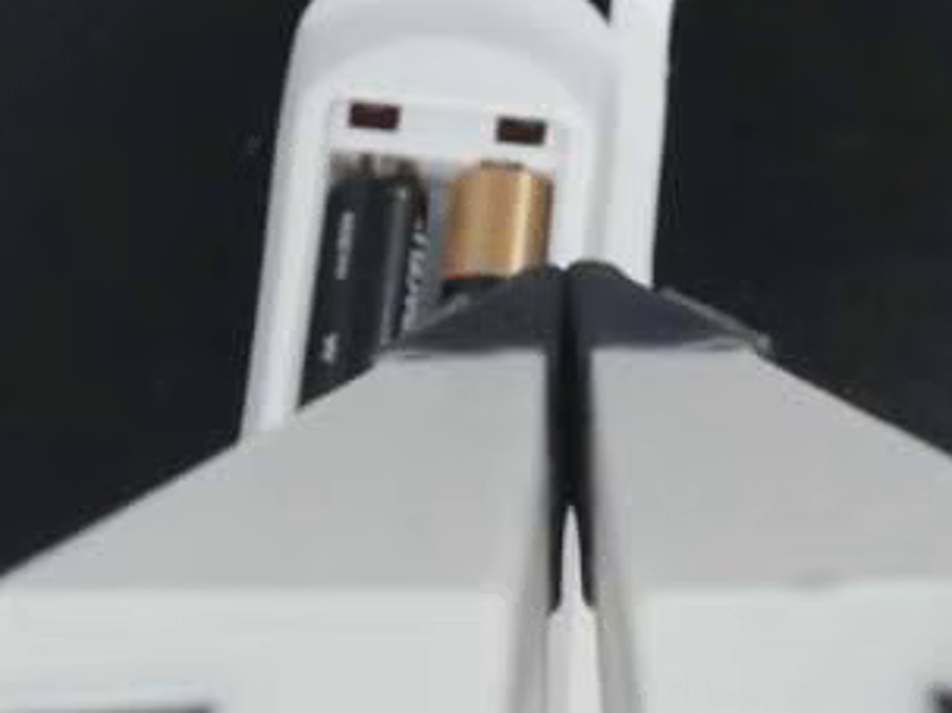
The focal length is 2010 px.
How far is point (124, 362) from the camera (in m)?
0.283
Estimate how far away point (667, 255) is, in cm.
29.2
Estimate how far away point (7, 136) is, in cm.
29.4
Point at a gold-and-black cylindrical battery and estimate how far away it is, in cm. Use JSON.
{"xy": [501, 205], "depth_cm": 27.0}
